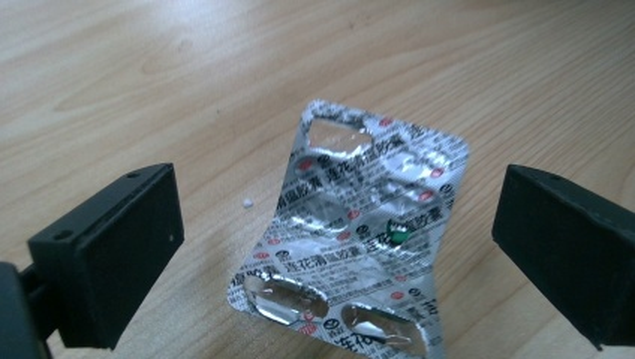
What is the direct line distance between the point at 56,148 and the used foil blister pack seen at 360,231? If something is missing from the image, reply "not visible".
Answer: A string stretched from the point at 56,148 to the used foil blister pack seen at 360,231 would measure 12.8cm.
How far from the camera would you say the point at 623,220 is?
Answer: The point at 623,220 lies at roughly 6.3cm from the camera.
The point at 485,228 is it farther from camera than the point at 580,213? (yes/no)
Answer: Yes
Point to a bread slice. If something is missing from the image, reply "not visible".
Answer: not visible
